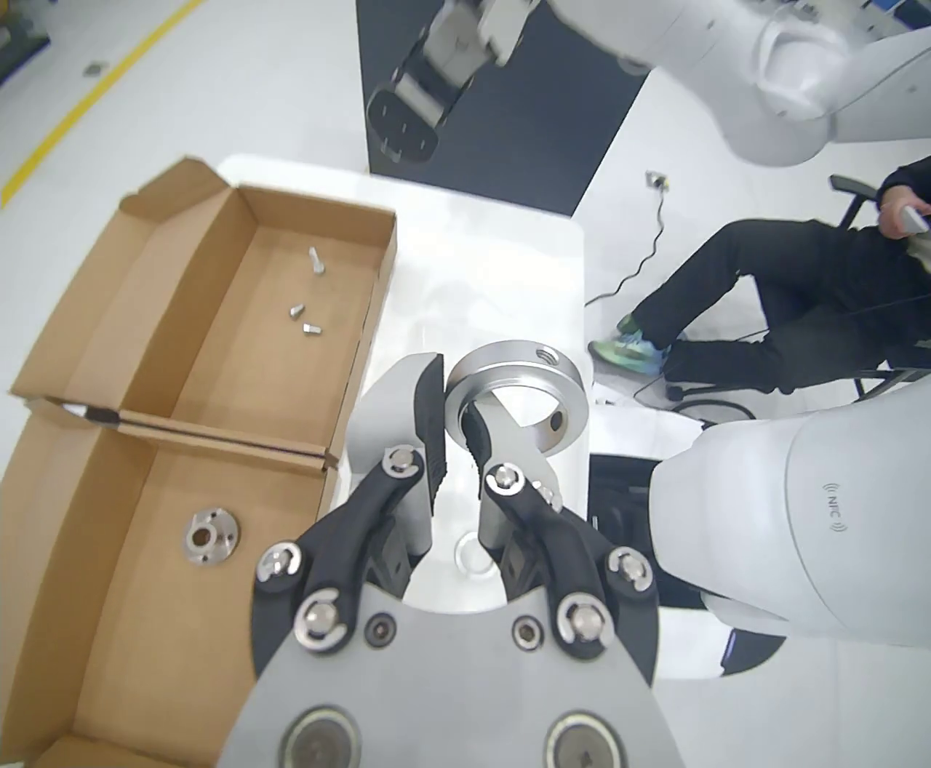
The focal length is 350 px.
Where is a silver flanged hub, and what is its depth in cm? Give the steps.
Location: (209, 535)
Endpoints: (211, 509), (211, 564)
Span in pixels = 564 - 509 = 55 px
True span: about 5.5 cm
Distance from the camera = focal length * true span / span in pixels = 350 * 5.5 / 55 = 35.0 cm
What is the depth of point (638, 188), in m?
1.71
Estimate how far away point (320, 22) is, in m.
1.89
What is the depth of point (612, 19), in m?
0.28
